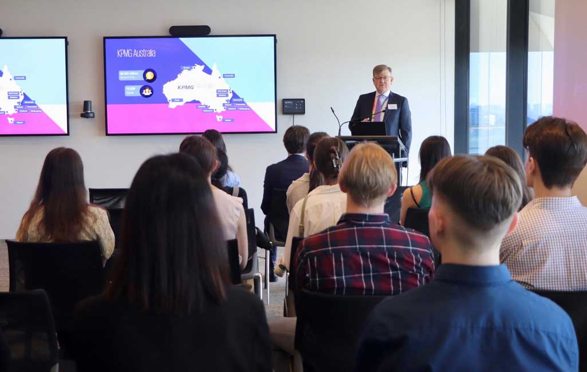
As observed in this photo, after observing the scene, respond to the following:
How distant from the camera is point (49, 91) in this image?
23.9 feet

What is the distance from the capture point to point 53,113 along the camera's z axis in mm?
7320

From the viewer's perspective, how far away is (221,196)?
311cm

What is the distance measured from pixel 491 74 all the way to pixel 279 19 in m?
2.58

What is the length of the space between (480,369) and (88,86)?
277 inches

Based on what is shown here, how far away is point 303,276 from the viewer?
80.4 inches

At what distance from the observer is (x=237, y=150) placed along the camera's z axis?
749 cm

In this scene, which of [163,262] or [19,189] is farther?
[19,189]

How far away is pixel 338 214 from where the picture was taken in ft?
9.43

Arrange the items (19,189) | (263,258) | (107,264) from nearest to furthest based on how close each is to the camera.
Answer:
(107,264) < (263,258) < (19,189)

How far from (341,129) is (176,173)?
635cm

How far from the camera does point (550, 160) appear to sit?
2145mm

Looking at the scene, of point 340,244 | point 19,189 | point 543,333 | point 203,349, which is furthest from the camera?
point 19,189

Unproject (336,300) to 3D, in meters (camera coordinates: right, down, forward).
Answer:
(0.12, 0.32, 1.71)

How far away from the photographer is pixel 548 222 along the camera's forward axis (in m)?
2.01

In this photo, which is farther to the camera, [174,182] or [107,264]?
[107,264]

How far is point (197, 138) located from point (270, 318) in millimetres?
1621

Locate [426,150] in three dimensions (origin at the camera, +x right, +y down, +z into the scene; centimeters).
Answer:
(73, -20, 336)

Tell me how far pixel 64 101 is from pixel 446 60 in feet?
15.1

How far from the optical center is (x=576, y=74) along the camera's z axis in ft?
12.4

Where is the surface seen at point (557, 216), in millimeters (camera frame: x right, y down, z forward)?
(875, 100, 2023)

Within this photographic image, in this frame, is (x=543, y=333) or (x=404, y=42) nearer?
(x=543, y=333)

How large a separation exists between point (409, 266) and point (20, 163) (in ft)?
22.0
